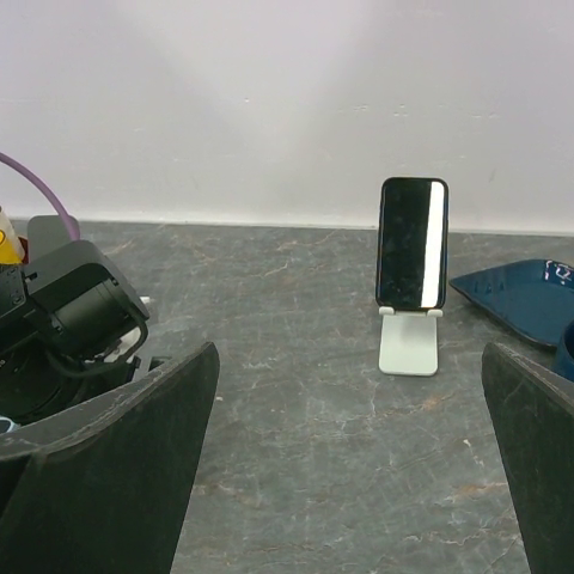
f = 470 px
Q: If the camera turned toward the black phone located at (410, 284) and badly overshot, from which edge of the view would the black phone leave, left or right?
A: left
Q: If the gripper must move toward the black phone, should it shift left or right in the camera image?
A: right
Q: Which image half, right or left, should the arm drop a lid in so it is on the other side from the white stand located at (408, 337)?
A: left
